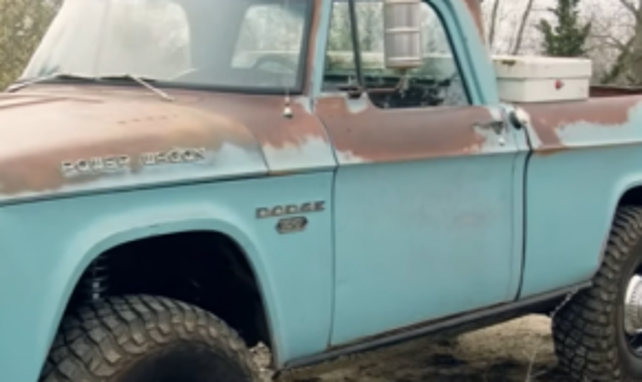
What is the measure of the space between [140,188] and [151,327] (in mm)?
426

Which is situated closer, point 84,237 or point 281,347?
point 84,237

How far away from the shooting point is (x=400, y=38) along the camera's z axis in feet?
13.2

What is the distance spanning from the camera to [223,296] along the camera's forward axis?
4.03 m

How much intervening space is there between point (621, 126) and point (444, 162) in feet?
4.48

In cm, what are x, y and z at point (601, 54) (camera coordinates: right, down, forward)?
(502, -245, 2072)

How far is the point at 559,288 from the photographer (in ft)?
16.9

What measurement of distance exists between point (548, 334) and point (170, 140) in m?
4.00

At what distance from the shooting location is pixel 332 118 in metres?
4.00

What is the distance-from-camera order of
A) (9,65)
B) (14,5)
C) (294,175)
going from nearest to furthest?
1. (294,175)
2. (9,65)
3. (14,5)

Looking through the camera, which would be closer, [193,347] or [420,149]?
[193,347]

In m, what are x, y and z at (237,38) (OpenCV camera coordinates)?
(-0.31, -0.56, 4.15)

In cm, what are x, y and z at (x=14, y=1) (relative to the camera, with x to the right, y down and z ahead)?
(-475, -294, 1722)

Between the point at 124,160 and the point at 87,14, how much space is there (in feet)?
5.02

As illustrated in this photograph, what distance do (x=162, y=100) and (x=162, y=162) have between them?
2.09 ft

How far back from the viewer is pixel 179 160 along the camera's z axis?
341cm

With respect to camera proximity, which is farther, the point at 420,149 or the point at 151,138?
the point at 420,149

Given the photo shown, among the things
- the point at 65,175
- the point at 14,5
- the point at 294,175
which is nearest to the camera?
the point at 65,175

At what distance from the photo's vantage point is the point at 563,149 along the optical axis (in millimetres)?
4996

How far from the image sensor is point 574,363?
17.9ft

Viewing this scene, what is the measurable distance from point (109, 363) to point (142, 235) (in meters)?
0.39

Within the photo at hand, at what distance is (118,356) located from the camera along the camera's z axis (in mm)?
3252

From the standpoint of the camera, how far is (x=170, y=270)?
12.9ft
